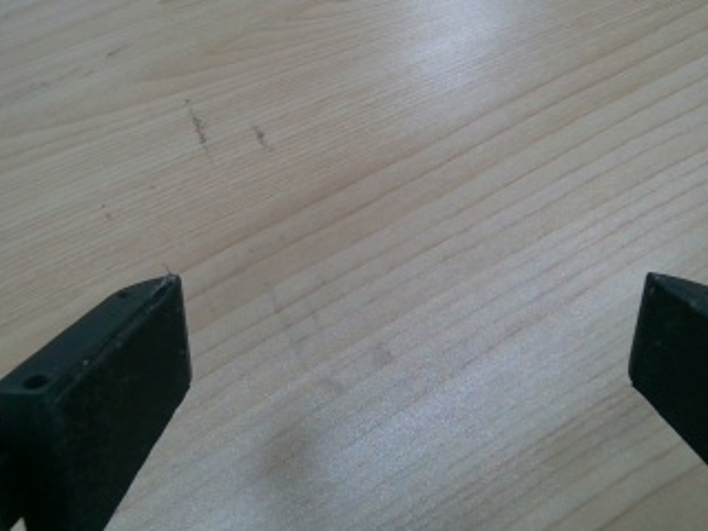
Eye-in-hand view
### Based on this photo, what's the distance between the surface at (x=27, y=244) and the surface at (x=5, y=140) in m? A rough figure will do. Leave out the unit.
0.06

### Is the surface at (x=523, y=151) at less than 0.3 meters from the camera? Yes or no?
Yes

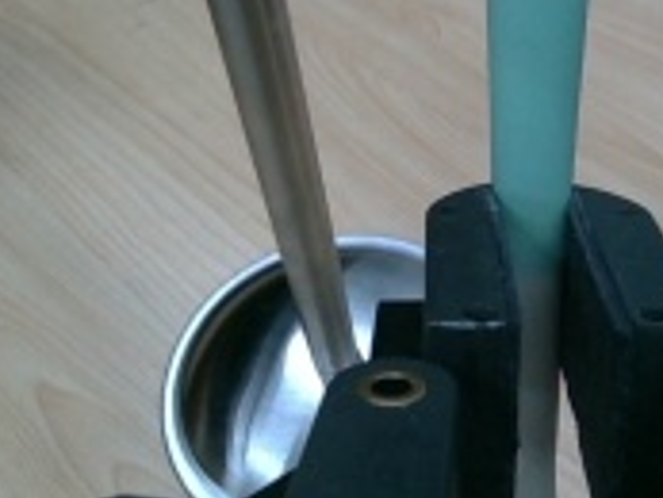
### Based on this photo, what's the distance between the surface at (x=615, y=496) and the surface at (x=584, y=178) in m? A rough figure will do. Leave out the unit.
0.35

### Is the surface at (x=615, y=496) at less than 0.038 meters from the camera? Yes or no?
No

